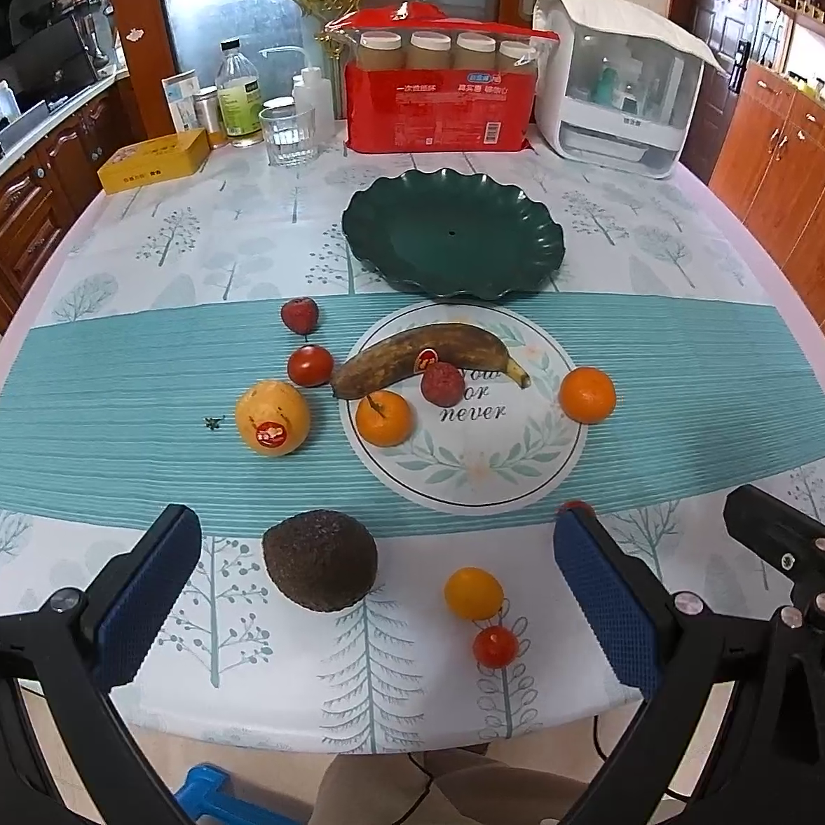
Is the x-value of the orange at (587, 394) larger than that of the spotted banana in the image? Yes
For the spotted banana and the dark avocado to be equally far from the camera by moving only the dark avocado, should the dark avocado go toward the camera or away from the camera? Away from the camera
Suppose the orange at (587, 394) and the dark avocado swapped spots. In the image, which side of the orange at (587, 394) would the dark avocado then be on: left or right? Right
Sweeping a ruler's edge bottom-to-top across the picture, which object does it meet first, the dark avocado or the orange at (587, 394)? The dark avocado
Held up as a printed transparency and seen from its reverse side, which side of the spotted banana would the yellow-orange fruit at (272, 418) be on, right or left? Right
